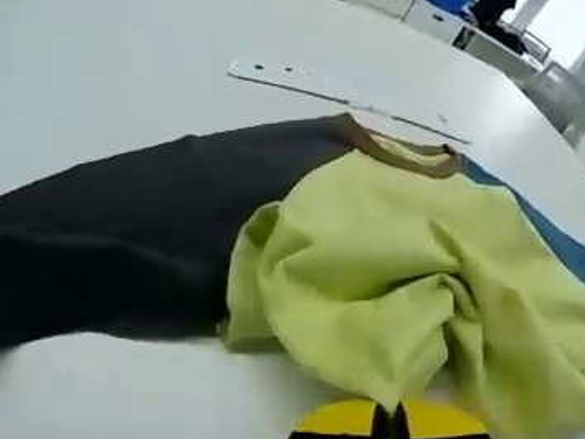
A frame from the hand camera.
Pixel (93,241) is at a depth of 14.3 cm.
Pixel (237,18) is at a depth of 45.2 cm.
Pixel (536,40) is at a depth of 321.8 cm.
